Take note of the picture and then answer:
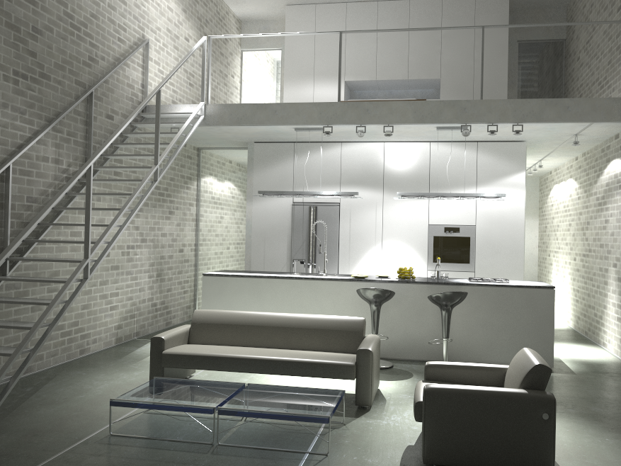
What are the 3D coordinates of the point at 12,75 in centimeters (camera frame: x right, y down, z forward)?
(-291, -154, 612)

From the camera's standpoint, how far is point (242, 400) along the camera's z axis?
4.76m

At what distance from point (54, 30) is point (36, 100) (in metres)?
0.87

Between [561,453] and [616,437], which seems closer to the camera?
[561,453]

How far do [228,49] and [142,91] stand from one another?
13.2ft

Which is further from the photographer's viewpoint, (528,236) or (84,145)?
(528,236)

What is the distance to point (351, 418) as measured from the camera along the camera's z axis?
207 inches

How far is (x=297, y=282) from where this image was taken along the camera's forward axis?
802cm

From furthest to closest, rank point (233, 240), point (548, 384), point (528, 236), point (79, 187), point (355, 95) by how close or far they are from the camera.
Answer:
point (528, 236), point (355, 95), point (233, 240), point (79, 187), point (548, 384)

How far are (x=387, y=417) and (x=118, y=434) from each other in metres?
2.17

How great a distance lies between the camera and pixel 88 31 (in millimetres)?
7442

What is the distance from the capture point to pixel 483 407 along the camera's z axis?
4.06 meters

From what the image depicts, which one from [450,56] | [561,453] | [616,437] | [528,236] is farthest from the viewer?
[528,236]

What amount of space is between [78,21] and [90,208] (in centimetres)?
266

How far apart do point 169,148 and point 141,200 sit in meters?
0.94

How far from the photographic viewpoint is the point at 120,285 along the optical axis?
8.36 meters

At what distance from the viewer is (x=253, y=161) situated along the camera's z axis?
10119mm

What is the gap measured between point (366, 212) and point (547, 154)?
353cm

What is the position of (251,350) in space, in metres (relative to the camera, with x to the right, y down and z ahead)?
(-0.56, 1.11, 5.97)

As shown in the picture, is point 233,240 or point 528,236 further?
point 528,236

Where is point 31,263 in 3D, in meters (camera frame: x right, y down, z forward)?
(-2.88, 0.32, 6.50)

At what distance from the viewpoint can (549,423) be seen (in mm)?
3994

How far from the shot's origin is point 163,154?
7466 mm
